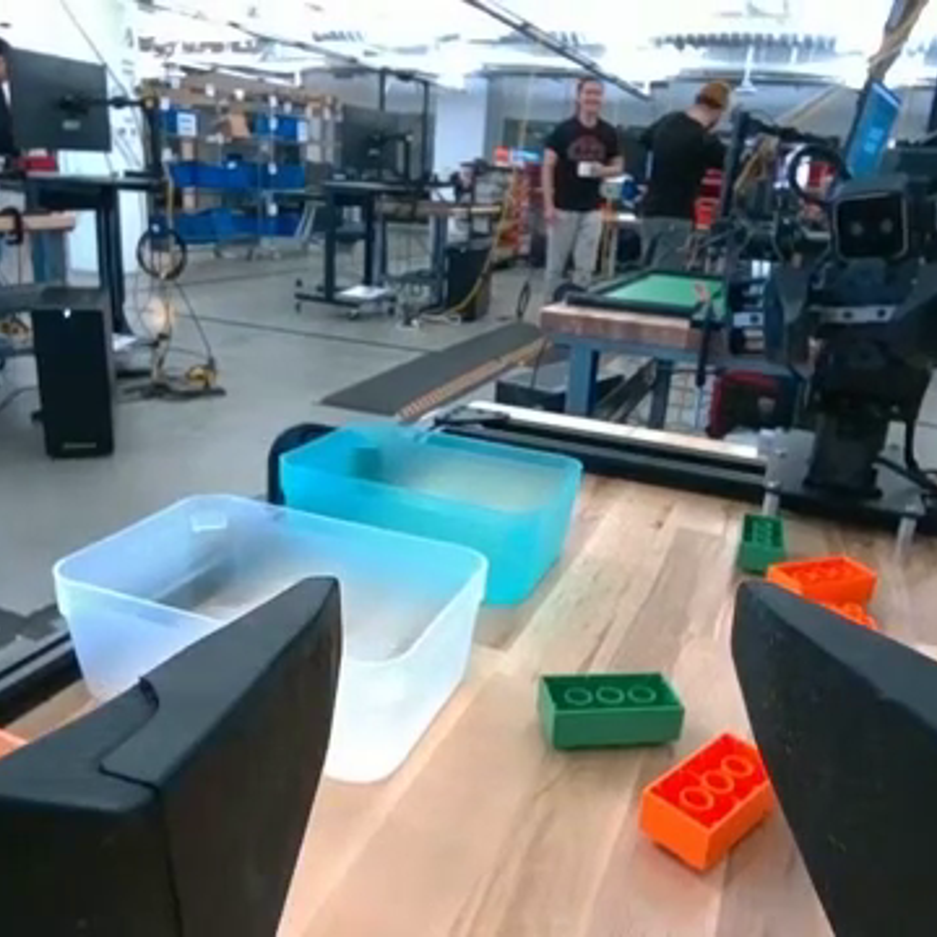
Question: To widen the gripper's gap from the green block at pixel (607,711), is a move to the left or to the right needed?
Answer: left

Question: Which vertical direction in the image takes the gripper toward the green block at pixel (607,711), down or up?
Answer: down

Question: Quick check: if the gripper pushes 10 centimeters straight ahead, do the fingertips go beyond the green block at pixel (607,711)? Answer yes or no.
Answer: no

